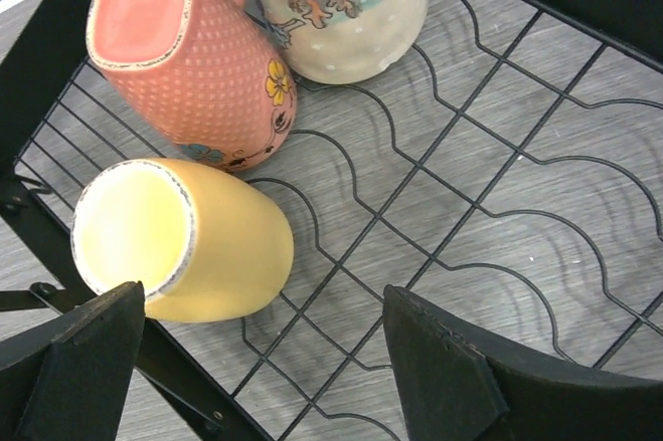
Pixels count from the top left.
Measure the width of the yellow cup located at [179, 230] from the image.
It measures about 6.9 cm.
Estimate the real-world distance between the yellow cup located at [179, 230] and the dish rack located at [449, 155].
17.2 cm or so.
What depth does the camera see the dish rack located at [449, 155] at?
I'd estimate 25.5 cm.
